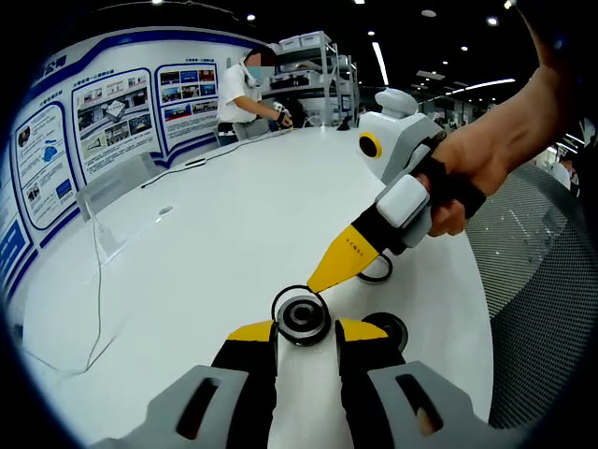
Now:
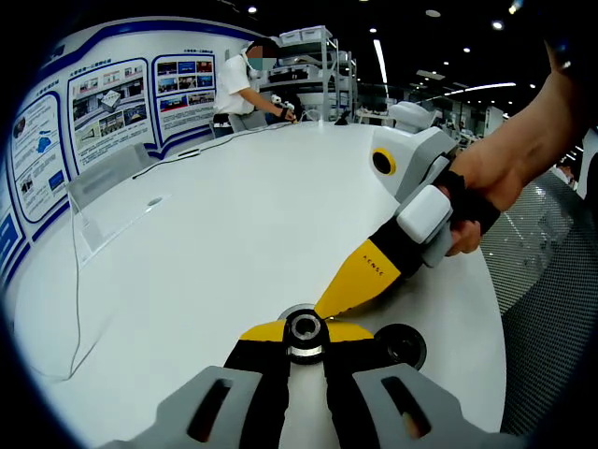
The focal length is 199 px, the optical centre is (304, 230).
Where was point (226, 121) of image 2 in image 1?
[230, 129]
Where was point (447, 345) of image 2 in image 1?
[432, 332]
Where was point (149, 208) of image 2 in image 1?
[160, 217]
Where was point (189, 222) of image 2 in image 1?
[198, 226]
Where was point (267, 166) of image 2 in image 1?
[270, 174]
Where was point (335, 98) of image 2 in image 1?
[337, 103]
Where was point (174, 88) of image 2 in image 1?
[177, 97]
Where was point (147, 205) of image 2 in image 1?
[158, 214]
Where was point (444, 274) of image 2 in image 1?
[432, 264]
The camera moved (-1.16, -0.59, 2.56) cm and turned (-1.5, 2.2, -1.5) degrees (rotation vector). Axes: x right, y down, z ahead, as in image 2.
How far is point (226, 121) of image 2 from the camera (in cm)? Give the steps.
Same point in image 1: (230, 129)
Lens distortion: too large to triangulate
Depth ≈ 126.5 cm
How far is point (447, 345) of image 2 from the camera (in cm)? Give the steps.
Same point in image 1: (432, 332)
Lens distortion: too large to triangulate
Depth ≈ 10.8 cm
